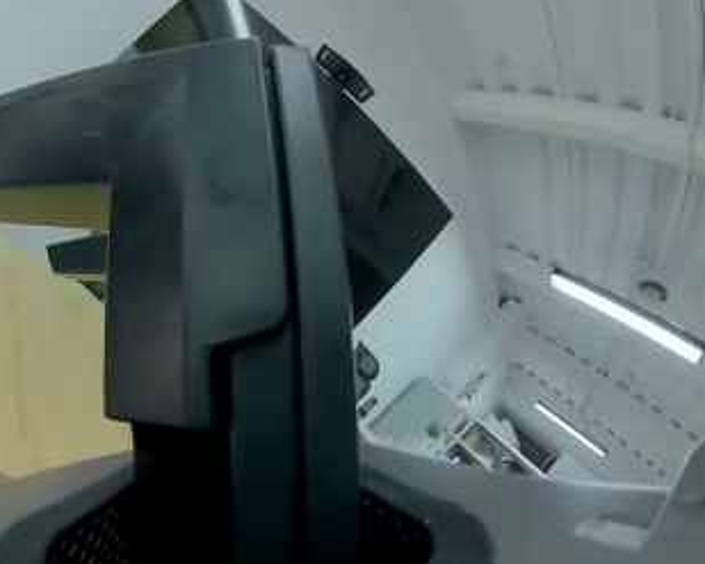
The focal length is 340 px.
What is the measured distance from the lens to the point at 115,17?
0.791 m

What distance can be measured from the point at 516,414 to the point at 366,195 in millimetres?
5004

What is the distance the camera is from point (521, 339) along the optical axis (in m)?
4.352

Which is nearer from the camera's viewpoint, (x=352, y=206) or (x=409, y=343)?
(x=352, y=206)

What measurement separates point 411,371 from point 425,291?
0.867 metres

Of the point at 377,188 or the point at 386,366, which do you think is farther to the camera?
the point at 386,366

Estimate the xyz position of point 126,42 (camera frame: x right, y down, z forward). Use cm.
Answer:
(-72.4, -86.3, 85.7)

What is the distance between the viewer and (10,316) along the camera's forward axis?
0.344 meters

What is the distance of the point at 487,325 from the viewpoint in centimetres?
390.8

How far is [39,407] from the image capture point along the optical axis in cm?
30.1

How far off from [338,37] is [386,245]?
1.024 metres

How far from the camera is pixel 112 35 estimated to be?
814 millimetres

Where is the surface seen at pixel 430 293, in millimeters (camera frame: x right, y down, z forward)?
(596, 89, 2811)

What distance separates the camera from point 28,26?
0.603 meters

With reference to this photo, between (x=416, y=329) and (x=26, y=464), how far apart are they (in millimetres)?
2822

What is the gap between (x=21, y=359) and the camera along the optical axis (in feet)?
1.050

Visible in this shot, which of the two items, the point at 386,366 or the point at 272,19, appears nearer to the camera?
the point at 272,19

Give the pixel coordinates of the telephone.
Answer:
(224,259)
